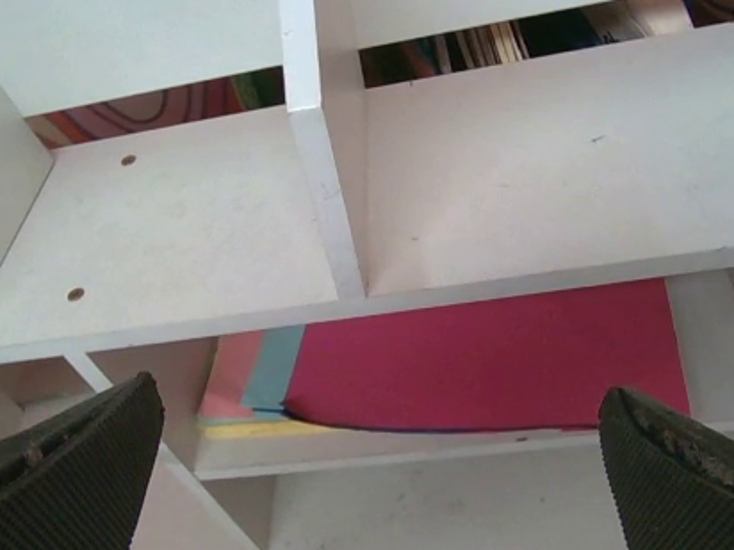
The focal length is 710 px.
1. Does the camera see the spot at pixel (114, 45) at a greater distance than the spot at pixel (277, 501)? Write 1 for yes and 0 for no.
0
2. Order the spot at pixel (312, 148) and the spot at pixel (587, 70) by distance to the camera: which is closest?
The spot at pixel (312, 148).
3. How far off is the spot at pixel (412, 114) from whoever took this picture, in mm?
352 millimeters.
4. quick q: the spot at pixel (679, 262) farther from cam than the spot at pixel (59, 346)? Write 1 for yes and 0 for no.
0
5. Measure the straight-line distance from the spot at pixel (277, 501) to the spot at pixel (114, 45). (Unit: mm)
319 millimeters.
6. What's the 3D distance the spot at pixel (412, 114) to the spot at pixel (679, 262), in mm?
152 millimeters.
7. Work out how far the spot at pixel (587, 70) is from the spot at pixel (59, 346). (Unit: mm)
275 millimeters.
